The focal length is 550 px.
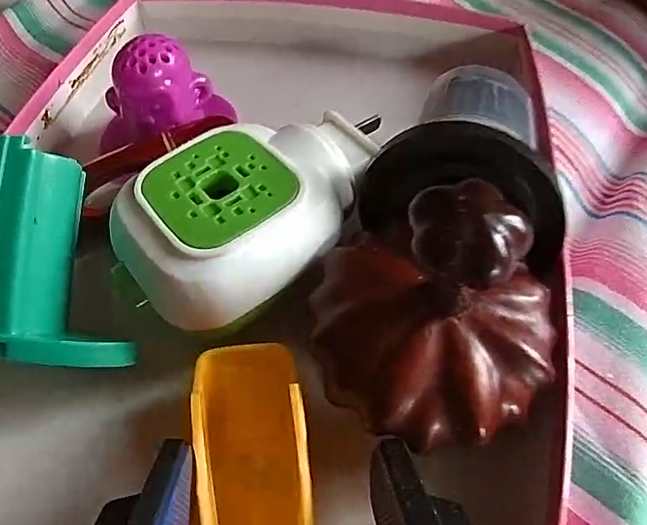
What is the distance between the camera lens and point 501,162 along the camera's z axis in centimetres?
13.0

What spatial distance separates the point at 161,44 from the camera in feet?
0.570

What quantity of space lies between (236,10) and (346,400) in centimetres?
19.5

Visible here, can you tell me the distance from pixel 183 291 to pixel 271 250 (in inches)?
0.91

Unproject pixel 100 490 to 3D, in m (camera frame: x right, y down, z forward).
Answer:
(-0.060, 0.061, 0.130)

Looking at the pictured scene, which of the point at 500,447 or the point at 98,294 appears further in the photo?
the point at 98,294

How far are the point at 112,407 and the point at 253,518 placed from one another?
2.25 inches

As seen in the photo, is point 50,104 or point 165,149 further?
point 50,104

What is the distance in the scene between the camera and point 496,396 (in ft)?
0.376

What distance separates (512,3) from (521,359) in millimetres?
248

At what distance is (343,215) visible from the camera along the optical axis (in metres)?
0.144

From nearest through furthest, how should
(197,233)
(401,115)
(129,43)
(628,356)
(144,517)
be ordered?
(144,517)
(197,233)
(628,356)
(129,43)
(401,115)

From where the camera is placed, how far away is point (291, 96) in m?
0.222

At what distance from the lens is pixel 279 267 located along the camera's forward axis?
0.132 metres

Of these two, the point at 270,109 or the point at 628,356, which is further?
the point at 270,109

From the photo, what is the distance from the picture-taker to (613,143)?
22.5 centimetres

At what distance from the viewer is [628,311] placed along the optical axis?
0.161 meters

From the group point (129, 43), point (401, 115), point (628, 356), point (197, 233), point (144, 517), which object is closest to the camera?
point (144, 517)

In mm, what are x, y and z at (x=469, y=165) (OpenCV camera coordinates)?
(37, -25, 132)

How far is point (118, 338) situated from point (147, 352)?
11mm

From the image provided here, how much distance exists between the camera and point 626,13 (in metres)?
0.294

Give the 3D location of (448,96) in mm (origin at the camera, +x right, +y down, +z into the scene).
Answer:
(39, -52, 160)

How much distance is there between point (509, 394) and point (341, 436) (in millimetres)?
48
